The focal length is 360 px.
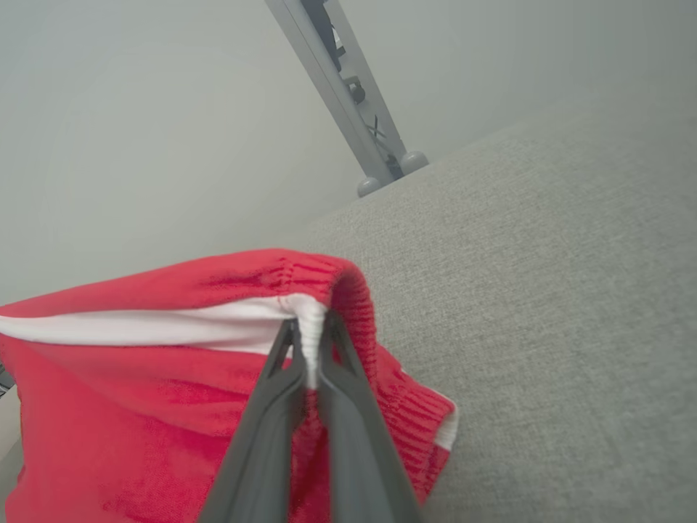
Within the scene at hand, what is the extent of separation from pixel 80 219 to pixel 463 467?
0.737m

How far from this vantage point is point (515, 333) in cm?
14.3

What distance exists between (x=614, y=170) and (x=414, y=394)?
149 mm

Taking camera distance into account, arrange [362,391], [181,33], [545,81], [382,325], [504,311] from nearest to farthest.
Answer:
[362,391]
[504,311]
[382,325]
[181,33]
[545,81]

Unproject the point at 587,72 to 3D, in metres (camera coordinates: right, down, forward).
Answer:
(0.308, -0.245, 0.512)

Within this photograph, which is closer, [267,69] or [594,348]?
[594,348]

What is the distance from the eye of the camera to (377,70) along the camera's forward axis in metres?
0.506

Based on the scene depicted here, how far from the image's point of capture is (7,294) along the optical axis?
703 mm

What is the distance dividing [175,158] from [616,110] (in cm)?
54.5

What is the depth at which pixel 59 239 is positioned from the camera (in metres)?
0.630

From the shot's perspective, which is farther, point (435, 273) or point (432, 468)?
point (435, 273)

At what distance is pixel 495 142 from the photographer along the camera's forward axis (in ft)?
0.893

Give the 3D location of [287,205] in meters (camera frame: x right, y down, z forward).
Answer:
(-0.106, -0.095, 0.615)

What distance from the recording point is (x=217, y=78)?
491 millimetres

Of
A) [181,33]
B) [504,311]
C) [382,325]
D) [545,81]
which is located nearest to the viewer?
[504,311]

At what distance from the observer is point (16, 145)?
0.519 meters

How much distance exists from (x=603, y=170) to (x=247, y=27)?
17.55 inches

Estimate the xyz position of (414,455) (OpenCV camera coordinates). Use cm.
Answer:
(2.1, 6.3, 11.4)

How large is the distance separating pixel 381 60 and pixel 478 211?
14.66 inches

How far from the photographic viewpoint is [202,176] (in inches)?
22.60

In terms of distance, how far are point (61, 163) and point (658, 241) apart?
72.6 centimetres

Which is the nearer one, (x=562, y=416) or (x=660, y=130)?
(x=562, y=416)

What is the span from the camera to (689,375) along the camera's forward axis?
0.355 feet
